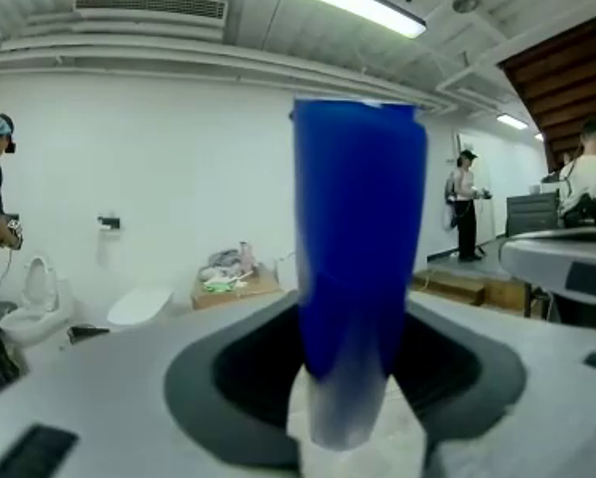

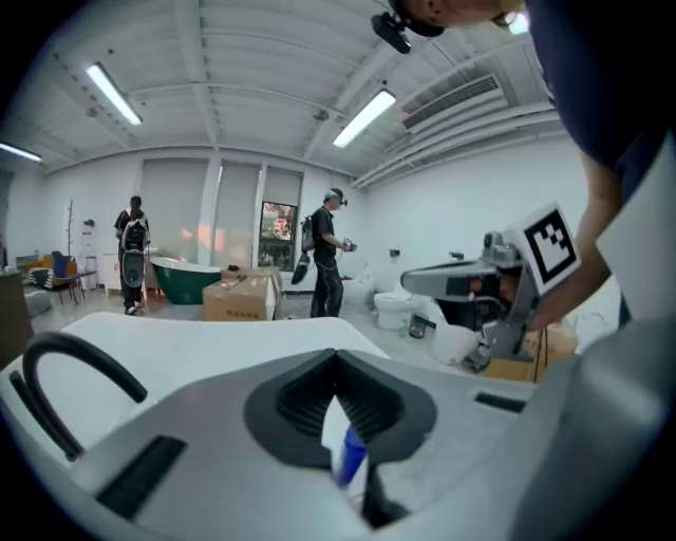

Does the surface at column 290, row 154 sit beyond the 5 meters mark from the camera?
No.

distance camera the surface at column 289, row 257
I'd estimate 3.3 meters.

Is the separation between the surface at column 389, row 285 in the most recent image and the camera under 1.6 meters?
No.

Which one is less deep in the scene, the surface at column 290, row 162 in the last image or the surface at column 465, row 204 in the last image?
The surface at column 465, row 204 in the last image is the nearer one.

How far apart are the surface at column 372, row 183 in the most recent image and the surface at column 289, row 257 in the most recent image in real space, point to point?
roughly 2.4 meters

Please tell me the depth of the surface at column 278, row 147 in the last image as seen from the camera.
2.4 meters or so.

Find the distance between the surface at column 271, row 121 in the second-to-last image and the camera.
Around 2.3 meters.

